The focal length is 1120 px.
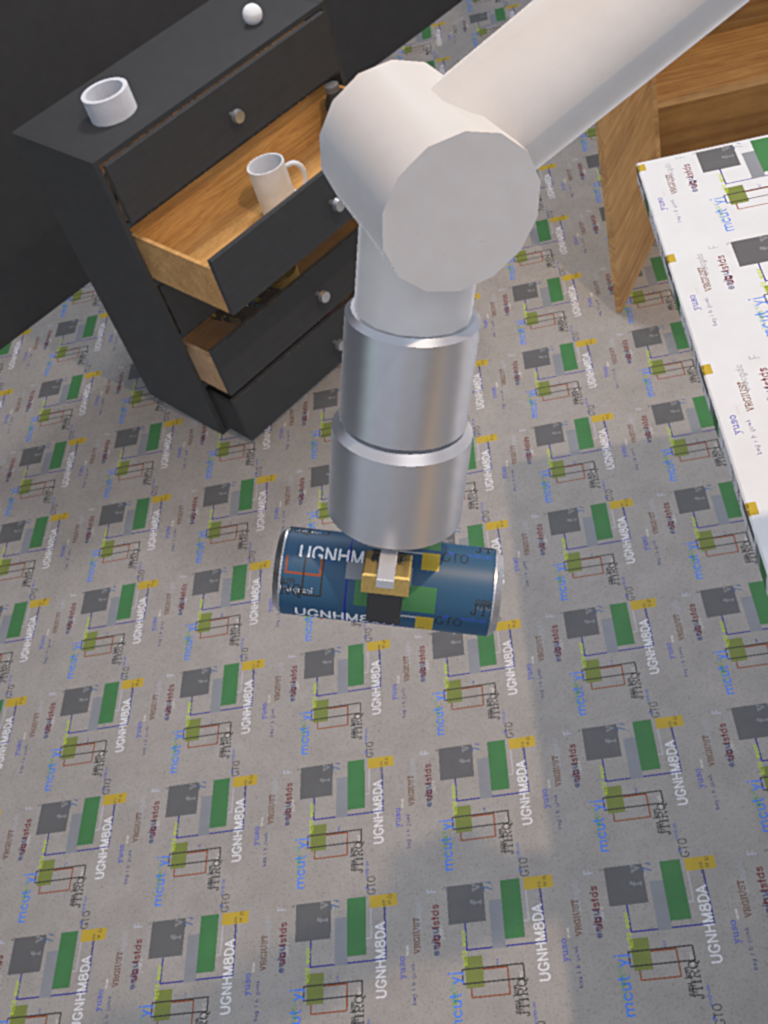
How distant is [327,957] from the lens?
171.1 centimetres

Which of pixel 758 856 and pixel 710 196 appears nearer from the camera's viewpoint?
pixel 710 196

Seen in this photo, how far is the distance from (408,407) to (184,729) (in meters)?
1.597

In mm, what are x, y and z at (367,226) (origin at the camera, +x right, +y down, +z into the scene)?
(-8, -130, 513)

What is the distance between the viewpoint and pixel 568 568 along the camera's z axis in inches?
82.20

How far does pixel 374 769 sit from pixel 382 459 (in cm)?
140.0

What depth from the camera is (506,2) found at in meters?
3.652

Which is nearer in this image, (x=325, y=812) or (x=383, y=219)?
(x=383, y=219)

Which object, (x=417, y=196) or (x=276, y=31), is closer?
(x=417, y=196)

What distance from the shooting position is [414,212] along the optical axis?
19.45 inches

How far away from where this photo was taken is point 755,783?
1732 mm

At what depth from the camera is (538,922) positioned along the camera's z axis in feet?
5.481

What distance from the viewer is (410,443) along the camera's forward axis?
580mm

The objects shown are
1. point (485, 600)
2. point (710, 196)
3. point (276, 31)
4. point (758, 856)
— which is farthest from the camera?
point (276, 31)

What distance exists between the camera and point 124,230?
7.093 ft

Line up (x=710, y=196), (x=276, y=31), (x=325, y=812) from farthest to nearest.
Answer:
1. (x=276, y=31)
2. (x=325, y=812)
3. (x=710, y=196)

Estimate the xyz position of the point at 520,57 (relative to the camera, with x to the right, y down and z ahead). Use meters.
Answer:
(0.060, -0.199, 0.492)

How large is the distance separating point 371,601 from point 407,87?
27.5 cm

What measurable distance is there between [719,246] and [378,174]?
89.6cm

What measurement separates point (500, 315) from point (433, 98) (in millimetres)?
2146

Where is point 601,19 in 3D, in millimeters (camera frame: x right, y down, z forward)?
(94, -212, 484)

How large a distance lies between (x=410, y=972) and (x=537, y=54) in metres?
1.471

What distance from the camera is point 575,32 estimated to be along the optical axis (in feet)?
1.595
